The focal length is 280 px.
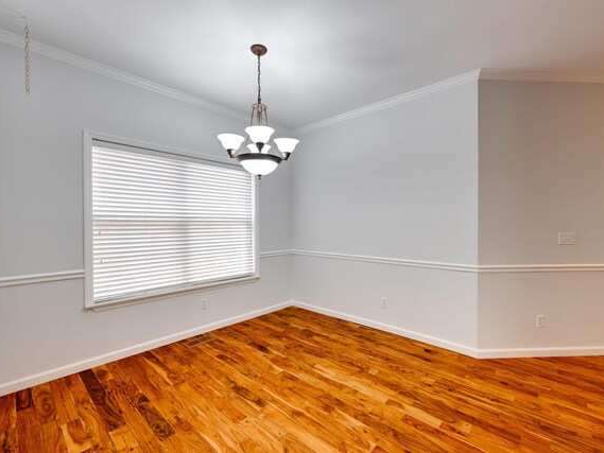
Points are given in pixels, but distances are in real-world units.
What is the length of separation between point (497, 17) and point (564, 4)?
0.38m

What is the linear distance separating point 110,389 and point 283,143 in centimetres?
242

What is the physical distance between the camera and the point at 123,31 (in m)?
2.20

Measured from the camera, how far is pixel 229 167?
3699 mm

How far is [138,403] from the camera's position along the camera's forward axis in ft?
7.04

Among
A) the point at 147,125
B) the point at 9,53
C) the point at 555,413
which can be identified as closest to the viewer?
the point at 555,413

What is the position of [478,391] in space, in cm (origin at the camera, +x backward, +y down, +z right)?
(-217, 131, 140)

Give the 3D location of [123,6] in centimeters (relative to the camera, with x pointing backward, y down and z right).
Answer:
(-195, -149, -120)

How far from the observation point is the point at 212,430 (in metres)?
1.86

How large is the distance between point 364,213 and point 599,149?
2372 mm

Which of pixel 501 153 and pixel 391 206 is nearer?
pixel 501 153

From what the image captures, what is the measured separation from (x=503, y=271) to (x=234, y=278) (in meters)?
3.11

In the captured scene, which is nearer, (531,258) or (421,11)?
(421,11)

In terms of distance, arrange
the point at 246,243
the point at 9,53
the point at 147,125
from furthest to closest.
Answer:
the point at 246,243, the point at 147,125, the point at 9,53

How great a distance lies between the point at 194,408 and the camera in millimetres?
2070

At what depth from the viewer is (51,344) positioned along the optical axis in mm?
2474

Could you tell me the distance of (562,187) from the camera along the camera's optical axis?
8.69ft

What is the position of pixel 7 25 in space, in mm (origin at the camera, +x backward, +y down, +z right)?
(-2181, -1499, -2191)

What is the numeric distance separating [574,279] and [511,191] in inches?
42.3

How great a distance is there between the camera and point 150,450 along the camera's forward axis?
5.60 feet

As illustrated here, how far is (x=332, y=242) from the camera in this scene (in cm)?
398

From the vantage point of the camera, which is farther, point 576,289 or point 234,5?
point 576,289

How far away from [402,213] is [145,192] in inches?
112
